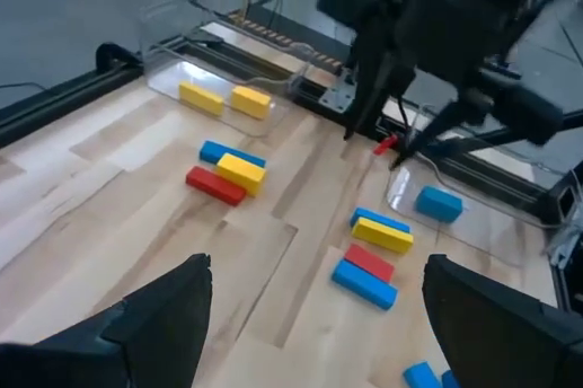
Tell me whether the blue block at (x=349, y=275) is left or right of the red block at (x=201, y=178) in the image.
right
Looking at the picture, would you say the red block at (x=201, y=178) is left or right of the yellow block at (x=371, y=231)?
left
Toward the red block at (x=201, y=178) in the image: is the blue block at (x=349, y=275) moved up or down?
up
